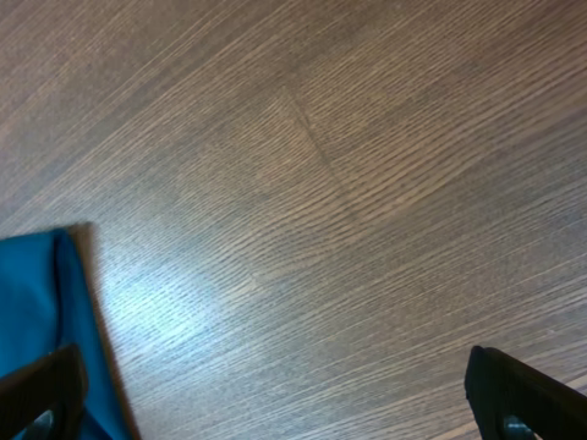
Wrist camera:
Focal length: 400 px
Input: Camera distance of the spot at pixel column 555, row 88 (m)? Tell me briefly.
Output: It's 0.205m away.
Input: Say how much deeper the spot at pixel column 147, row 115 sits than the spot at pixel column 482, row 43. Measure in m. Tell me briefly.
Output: The spot at pixel column 147, row 115 sits 0.055m further back.
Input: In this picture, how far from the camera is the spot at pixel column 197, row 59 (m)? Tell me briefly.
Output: Looks like 0.258m.
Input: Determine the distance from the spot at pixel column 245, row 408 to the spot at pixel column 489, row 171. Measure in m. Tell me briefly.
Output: Just about 0.206m.
